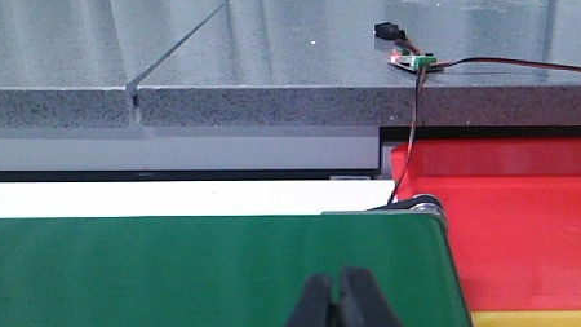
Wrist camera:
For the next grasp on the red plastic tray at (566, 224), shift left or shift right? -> right
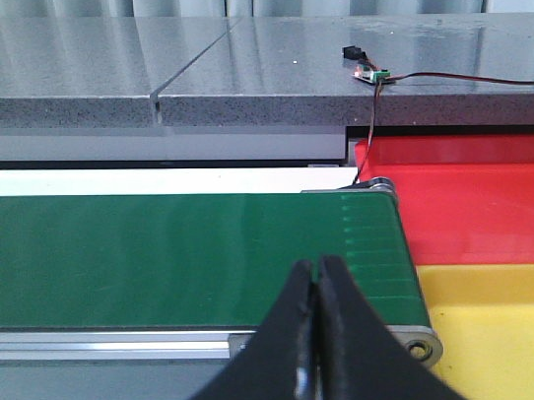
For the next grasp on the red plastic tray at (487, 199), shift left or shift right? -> right
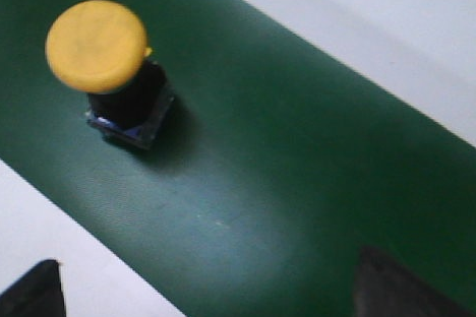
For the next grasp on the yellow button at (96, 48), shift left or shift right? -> left
